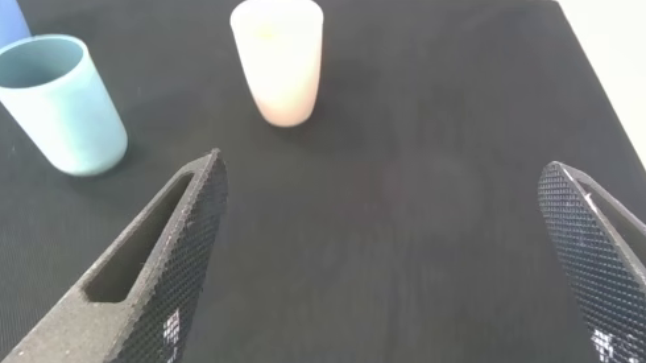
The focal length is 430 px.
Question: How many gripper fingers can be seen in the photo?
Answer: Two gripper fingers can be seen.

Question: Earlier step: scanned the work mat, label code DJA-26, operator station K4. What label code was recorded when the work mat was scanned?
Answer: The label code was DJA-26.

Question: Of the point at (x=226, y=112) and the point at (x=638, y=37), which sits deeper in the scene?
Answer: the point at (x=638, y=37)

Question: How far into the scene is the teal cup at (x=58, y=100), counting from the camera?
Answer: around 332 millimeters

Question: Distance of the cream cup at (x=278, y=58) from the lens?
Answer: around 362 millimeters

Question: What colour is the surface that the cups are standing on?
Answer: The surface is black.

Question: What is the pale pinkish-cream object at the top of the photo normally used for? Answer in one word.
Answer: Drinking

